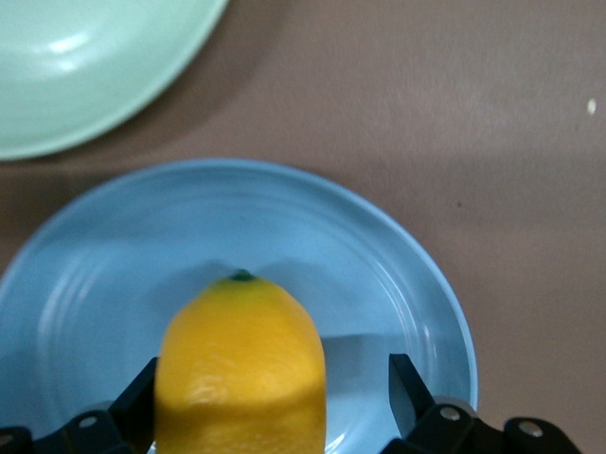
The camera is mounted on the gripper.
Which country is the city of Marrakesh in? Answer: Marrakesh is in Morocco.
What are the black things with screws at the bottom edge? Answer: The gripper's fingers.
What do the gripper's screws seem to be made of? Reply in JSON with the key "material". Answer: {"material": "metal"}
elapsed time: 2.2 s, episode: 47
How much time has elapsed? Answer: The elapsed time is 2.2 s.
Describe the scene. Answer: A yellow lemon-like fruit sits on a blue plate, between the black fingers of a gripper. Part of a pale green dish shows at the top left. Both rest on a plain brownish surface.
What's the range from the camera to the blue plate at (331, 236), in cm? Reply in plain English. Answer: The camera is 16 cm from the blue plate at (331, 236).
I need to know which is nearer the camera, the yellow-orange lemon at (241, 369) or pixel (417, 144). Reply in plain English. Answer: The yellow-orange lemon at (241, 369) is nearer.
